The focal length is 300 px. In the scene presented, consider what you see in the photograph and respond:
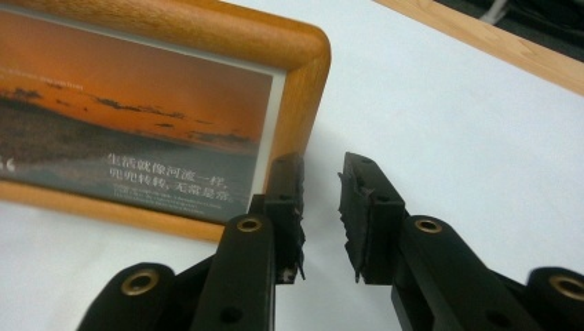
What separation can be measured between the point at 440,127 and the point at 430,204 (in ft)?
0.231

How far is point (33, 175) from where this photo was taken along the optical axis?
152mm

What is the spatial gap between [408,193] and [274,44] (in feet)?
0.493

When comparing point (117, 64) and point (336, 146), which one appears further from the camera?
point (336, 146)

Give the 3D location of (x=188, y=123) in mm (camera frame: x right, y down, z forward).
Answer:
(-45, -18, 131)

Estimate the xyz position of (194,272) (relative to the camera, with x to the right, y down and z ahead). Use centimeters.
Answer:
(-2.2, 2.4, 6.7)

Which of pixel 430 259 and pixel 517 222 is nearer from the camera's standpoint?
pixel 430 259

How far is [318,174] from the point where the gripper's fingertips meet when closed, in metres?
0.097

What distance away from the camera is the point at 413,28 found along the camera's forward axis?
0.999ft

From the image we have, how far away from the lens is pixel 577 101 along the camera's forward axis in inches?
9.99

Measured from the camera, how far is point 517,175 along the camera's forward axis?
212 millimetres

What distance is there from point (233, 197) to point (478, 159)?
0.182 metres

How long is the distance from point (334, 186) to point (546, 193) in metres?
0.147

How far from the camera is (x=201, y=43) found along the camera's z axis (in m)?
0.110

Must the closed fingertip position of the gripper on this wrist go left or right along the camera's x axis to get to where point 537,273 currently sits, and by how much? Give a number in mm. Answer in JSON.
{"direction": "right", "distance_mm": 40}

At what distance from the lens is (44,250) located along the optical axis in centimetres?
17.5

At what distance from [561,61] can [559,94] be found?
8.9 cm

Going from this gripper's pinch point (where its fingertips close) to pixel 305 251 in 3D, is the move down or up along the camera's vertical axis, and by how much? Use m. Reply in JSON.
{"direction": "down", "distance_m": 0.045}

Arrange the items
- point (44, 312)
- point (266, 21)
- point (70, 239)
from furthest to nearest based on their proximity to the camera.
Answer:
point (70, 239)
point (44, 312)
point (266, 21)

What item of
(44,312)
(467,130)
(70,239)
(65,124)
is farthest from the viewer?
(467,130)

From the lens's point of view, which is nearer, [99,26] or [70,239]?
[99,26]

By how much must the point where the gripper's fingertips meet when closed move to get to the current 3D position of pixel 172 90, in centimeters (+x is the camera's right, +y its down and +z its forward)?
(-5.7, -3.7, 1.0)

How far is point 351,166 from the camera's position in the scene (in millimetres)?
97

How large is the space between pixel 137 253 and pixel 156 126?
87 millimetres

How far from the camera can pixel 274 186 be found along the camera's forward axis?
85 millimetres

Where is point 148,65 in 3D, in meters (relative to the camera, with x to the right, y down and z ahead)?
(-0.056, -0.039, 0.117)

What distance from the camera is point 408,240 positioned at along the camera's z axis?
0.229 ft
